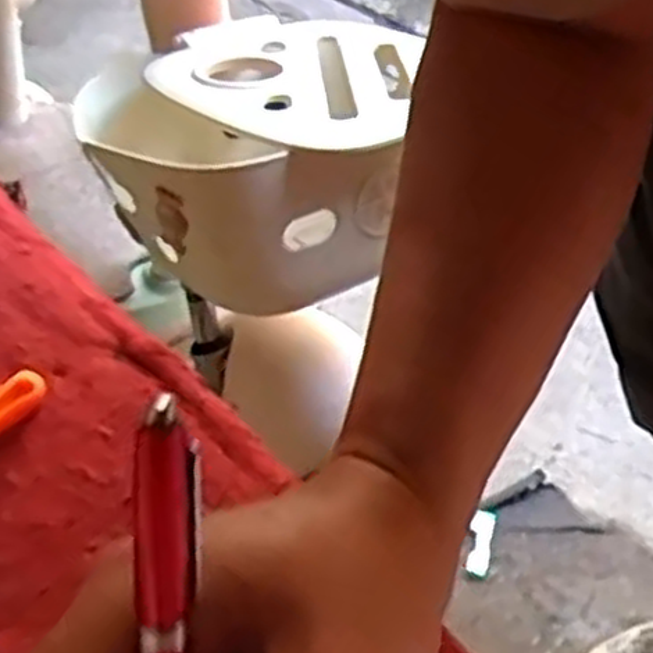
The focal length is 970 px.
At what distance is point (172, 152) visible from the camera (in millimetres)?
973

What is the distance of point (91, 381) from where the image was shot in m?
0.462

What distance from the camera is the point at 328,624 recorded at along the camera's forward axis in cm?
27.6

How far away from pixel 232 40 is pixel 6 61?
0.652 metres

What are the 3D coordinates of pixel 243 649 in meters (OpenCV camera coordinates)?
(-0.019, 0.081, 0.273)

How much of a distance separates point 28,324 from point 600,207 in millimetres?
274

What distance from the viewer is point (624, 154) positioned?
1.245 feet

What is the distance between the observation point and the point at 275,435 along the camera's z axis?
1.086m

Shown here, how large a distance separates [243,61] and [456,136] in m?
0.584

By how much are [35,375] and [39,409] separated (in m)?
0.014

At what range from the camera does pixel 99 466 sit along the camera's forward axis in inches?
17.39

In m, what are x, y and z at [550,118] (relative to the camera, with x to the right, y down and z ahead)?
(0.086, -0.080, 0.359)

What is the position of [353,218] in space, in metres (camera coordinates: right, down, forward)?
(0.024, -0.093, 0.821)

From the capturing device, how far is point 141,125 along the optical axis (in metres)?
0.941

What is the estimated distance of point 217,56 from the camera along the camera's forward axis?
923 millimetres

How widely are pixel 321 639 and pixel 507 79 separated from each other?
0.681 ft

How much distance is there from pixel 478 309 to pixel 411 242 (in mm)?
43

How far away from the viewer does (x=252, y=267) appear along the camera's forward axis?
0.807 m
